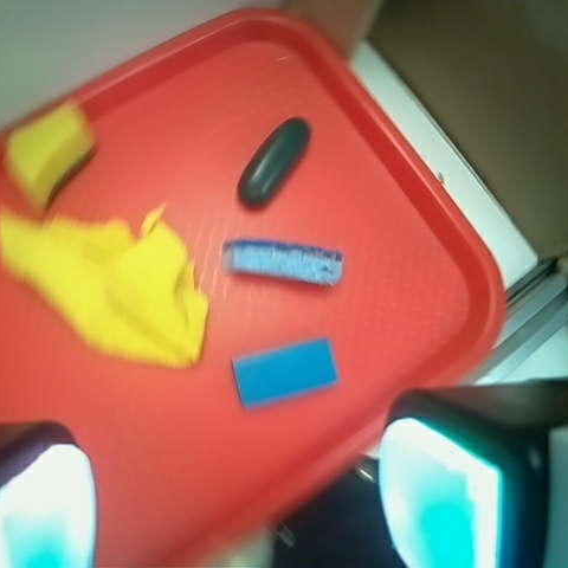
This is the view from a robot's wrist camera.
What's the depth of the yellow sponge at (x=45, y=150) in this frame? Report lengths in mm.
251 millimeters

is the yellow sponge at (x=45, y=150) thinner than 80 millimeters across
yes

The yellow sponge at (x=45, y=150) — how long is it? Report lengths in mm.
63 millimeters

